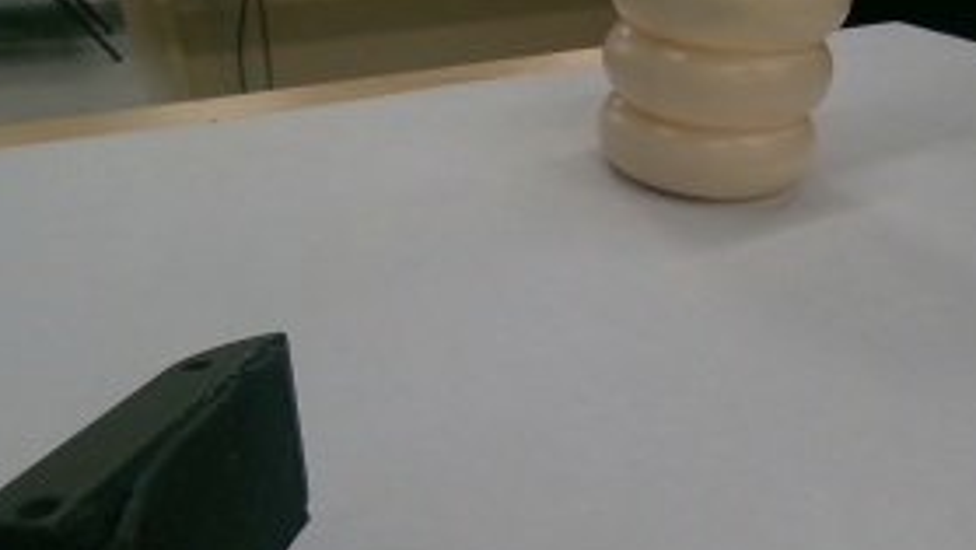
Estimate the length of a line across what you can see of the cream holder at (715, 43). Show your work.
Physical span ≈ 9.6 cm
Edge pixels: (608, 47), (828, 85)
Span in pixels = √((828 − 608)² + (85 − 47)²) = 223 px
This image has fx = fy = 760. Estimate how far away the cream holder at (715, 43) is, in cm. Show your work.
Distance = focal length × physical span ÷ span in pixels = 760 × 9.6 ÷ 223 = 32.7 cm
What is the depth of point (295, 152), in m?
0.36
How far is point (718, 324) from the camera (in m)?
0.26
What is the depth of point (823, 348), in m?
0.25
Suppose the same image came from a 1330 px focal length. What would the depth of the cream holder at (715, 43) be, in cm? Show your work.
Distance = focal length × physical span ÷ span in pixels = 1330 × 9.6 ÷ 223 = 57.3 cm
